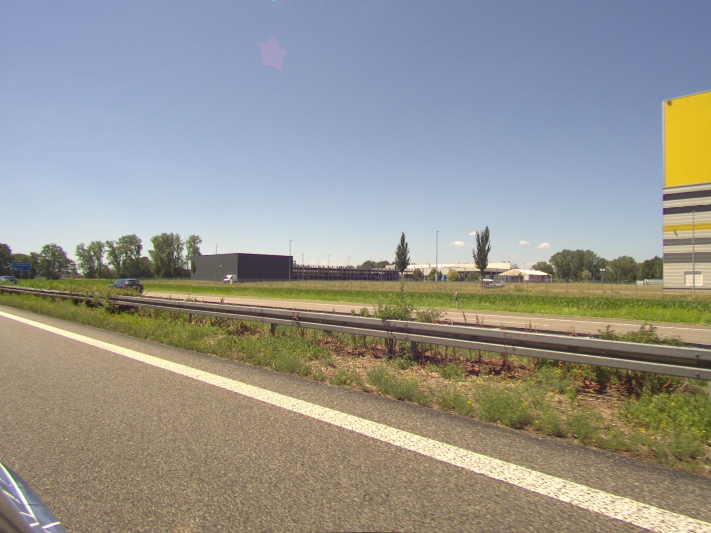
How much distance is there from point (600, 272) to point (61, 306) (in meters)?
58.4

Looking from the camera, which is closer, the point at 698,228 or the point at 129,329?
the point at 129,329

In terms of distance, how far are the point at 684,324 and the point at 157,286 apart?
35.7 m

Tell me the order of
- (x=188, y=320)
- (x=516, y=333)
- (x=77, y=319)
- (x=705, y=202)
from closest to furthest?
(x=516, y=333) < (x=188, y=320) < (x=77, y=319) < (x=705, y=202)

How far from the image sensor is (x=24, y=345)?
943 cm

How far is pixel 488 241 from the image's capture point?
65.9 meters

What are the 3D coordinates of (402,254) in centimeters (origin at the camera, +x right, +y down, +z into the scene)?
(804, -207, 7565)

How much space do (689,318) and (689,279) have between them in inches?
2074

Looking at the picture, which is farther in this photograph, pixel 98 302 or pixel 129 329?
pixel 98 302

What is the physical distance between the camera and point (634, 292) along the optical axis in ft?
167

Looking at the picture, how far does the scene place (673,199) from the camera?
64.0 metres

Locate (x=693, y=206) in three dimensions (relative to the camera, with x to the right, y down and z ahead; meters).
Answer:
(48.53, -8.35, 62.27)

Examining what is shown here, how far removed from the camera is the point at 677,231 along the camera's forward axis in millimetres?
63615

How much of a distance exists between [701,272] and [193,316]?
7251 cm

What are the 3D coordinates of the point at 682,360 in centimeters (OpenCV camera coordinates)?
(344, 96, 457)

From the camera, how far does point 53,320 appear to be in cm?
1469

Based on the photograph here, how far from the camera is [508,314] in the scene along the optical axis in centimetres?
2276

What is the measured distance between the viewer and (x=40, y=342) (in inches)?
389

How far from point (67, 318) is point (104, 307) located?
1.70m

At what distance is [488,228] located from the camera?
66295mm

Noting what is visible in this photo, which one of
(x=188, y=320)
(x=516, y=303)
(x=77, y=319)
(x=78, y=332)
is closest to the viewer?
(x=78, y=332)

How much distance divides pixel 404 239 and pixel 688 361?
237 feet
